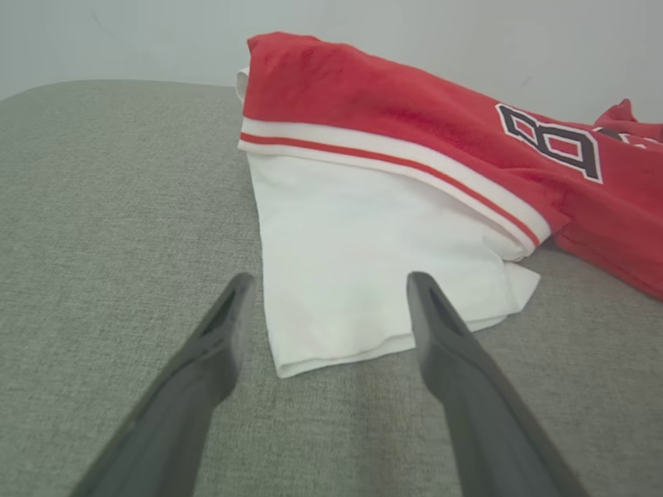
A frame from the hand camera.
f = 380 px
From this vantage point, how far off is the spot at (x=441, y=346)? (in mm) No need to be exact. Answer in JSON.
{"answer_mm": 81}
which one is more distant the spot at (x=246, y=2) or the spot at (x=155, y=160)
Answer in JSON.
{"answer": "spot at (x=246, y=2)"}
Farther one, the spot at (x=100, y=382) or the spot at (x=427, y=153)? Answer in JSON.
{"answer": "spot at (x=427, y=153)"}
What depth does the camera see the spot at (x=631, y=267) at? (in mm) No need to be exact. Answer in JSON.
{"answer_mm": 190}
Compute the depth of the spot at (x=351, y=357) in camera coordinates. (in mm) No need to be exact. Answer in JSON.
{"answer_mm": 151}
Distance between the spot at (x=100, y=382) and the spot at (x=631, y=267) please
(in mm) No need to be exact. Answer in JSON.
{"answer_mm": 249}
